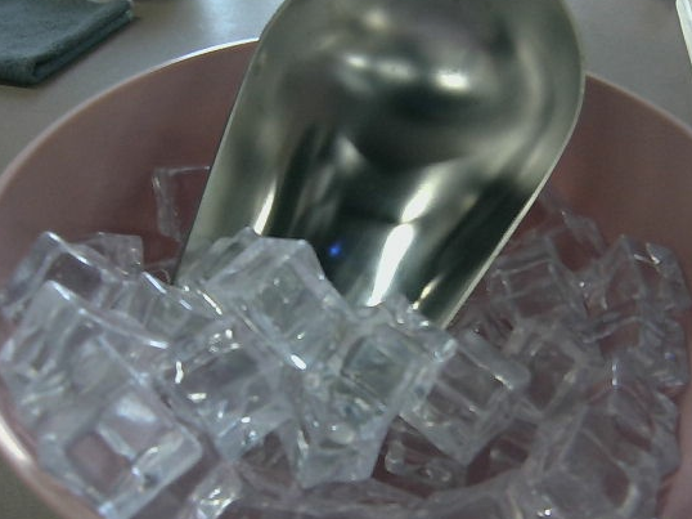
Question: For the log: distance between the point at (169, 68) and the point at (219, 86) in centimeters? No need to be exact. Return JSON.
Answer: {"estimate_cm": 2}

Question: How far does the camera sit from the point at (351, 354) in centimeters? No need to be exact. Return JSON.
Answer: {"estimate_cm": 15}

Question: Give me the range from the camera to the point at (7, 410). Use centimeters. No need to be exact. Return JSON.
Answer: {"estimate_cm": 13}

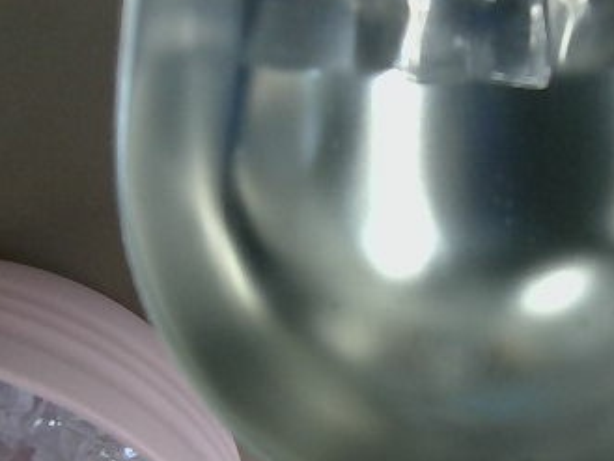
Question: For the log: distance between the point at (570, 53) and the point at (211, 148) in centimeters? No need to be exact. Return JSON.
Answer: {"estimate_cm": 6}

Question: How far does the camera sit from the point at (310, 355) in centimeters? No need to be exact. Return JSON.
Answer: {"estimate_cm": 12}

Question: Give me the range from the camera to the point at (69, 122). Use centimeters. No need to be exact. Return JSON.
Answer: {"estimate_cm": 29}

